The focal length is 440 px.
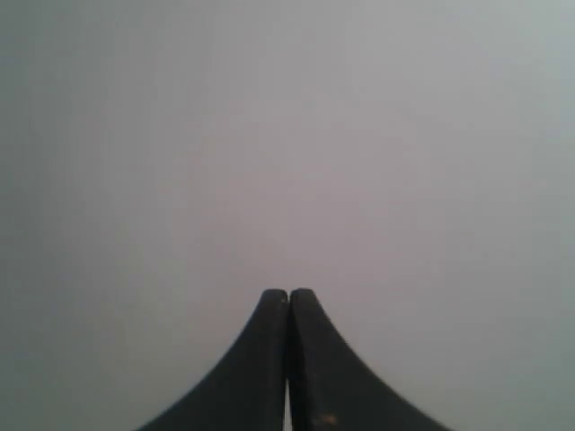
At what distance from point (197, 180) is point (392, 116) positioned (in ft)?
0.600

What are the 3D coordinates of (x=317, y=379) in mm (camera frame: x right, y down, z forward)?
(5, 31, 75)

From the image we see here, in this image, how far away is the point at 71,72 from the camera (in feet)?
1.298

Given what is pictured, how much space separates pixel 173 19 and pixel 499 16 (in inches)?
11.07

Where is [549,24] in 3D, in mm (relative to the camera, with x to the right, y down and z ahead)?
(225, -149, 382)

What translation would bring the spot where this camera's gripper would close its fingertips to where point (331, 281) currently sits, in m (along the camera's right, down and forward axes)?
(0.042, 0.043, 0.284)

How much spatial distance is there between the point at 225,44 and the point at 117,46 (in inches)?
3.74

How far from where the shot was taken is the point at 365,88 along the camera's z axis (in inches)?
15.35

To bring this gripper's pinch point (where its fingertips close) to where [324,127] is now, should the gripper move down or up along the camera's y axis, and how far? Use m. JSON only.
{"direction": "up", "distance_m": 0.096}

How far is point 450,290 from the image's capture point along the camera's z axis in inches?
15.81

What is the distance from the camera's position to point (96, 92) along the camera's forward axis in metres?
0.397

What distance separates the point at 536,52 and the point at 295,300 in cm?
37.9

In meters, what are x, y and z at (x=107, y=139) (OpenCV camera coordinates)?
(-0.161, -0.053, 0.399)

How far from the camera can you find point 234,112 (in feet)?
1.294

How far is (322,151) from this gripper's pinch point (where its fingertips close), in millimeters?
286

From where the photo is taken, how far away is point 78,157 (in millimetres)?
401

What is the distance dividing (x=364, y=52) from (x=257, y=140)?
0.121 meters

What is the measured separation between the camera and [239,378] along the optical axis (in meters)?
0.075

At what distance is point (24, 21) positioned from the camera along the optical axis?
0.394 meters

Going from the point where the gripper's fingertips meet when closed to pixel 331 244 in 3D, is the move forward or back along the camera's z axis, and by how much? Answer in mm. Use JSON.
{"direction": "forward", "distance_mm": 281}

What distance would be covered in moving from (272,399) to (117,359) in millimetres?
396

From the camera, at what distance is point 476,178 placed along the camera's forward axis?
393 millimetres
